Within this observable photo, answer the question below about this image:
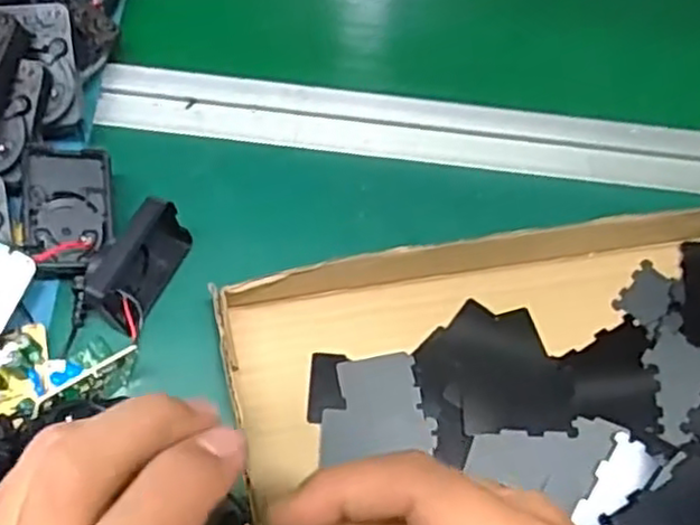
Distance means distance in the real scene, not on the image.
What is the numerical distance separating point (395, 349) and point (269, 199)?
0.10 meters

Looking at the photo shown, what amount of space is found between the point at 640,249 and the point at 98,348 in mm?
275

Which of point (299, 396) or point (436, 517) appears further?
point (299, 396)

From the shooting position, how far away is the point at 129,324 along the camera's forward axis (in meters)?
0.35

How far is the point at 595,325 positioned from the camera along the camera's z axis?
15.02 inches

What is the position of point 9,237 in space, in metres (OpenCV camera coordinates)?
(-0.158, -0.011, 0.340)

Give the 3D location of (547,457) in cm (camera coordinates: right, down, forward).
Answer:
(8.9, 8.9, 34.7)

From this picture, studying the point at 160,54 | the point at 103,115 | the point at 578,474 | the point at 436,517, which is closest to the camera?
the point at 436,517

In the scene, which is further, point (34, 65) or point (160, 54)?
point (160, 54)

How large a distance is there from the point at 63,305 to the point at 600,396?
0.26 meters

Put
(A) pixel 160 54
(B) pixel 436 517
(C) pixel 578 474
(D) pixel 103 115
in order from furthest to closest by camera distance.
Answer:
1. (A) pixel 160 54
2. (D) pixel 103 115
3. (C) pixel 578 474
4. (B) pixel 436 517

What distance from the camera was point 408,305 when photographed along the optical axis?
375 millimetres

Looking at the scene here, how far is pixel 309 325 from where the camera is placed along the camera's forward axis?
1.198 ft

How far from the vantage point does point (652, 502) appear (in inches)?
13.27

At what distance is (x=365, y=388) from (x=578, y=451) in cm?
10.0

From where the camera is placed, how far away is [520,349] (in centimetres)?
37.2

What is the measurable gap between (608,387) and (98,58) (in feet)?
1.00

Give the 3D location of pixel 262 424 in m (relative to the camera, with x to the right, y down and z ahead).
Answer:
(-0.041, 0.075, 0.346)

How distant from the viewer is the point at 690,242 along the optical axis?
405 mm

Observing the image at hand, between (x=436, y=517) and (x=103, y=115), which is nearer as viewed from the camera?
(x=436, y=517)

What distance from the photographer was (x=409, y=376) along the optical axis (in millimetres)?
356

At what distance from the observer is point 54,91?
36.5cm
